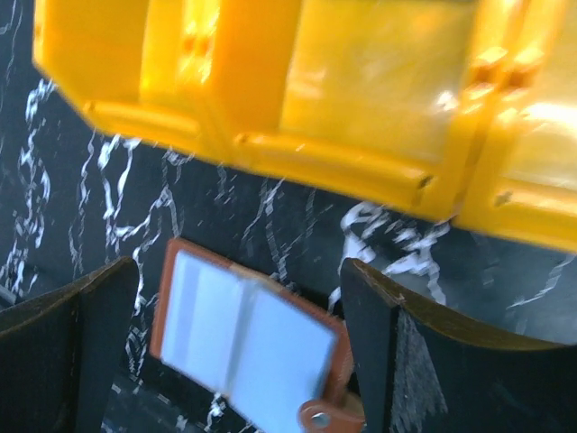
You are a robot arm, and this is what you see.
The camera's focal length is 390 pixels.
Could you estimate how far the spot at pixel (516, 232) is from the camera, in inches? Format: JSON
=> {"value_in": 6.9}
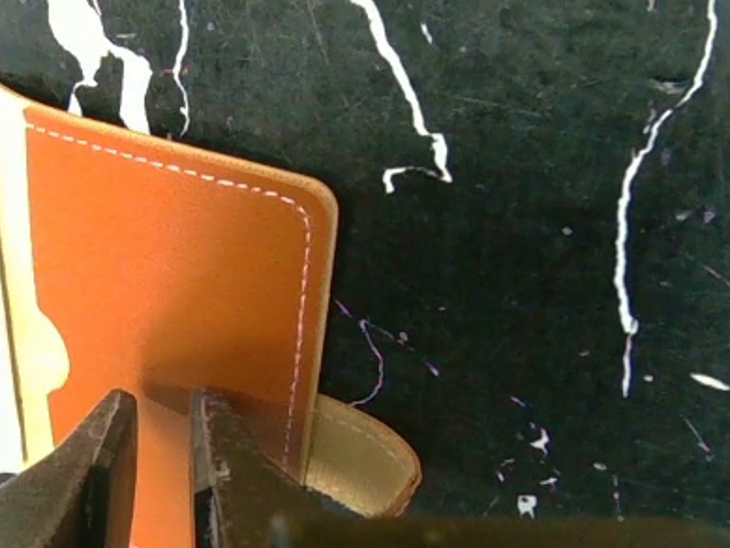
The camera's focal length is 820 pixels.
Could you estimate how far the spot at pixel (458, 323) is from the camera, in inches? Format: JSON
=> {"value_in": 5.0}
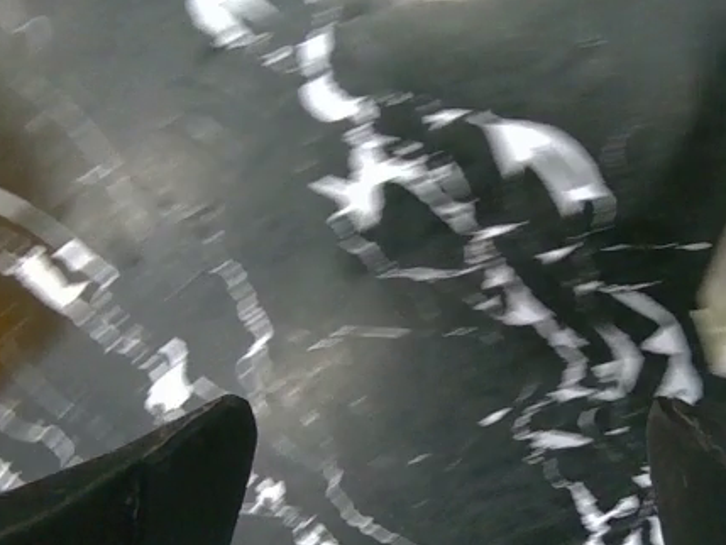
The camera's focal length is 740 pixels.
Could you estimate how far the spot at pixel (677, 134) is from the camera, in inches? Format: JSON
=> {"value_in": 5.3}
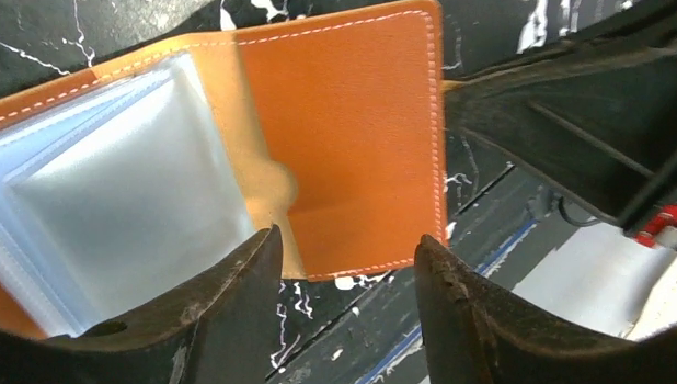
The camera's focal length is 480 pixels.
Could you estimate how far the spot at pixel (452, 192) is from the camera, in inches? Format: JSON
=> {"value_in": 10.4}
